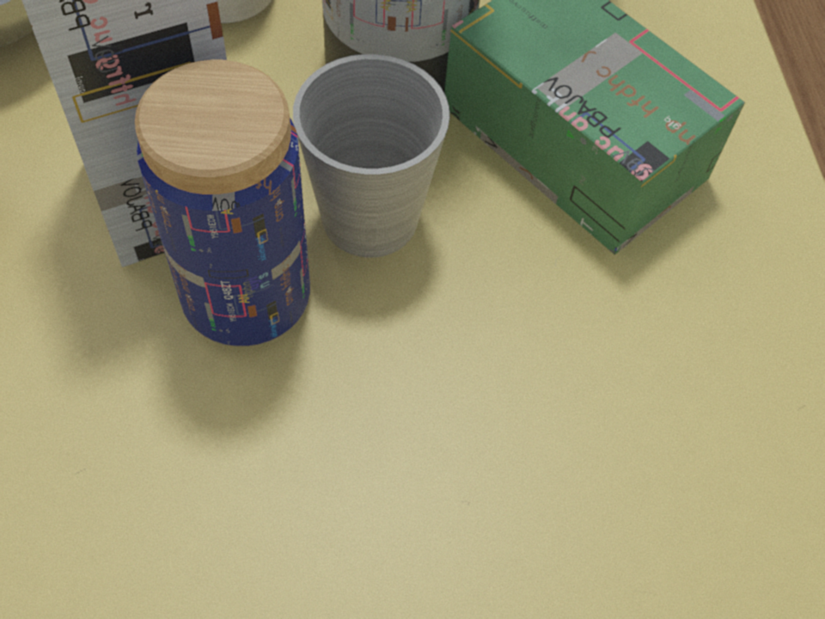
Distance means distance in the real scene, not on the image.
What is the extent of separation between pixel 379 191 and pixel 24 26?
0.788ft

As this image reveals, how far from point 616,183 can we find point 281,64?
0.219 meters

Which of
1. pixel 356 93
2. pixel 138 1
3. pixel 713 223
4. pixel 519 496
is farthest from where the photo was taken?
pixel 713 223

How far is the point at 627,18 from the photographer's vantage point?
21.33 inches

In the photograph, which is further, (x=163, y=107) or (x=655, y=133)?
(x=655, y=133)

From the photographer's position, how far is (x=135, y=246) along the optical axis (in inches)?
20.29

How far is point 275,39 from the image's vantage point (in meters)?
0.611

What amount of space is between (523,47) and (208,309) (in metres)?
0.211

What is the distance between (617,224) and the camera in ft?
1.718

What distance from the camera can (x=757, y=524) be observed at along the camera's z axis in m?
0.470

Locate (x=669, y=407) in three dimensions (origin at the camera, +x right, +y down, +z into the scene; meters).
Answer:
(0.126, 0.048, 0.499)

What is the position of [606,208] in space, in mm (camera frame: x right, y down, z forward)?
(99, -52, 523)

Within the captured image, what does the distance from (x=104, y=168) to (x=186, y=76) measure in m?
0.075

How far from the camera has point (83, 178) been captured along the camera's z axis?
0.553 m

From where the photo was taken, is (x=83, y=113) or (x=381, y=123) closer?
(x=83, y=113)

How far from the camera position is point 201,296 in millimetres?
463

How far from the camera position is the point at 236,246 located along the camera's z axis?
42.5cm
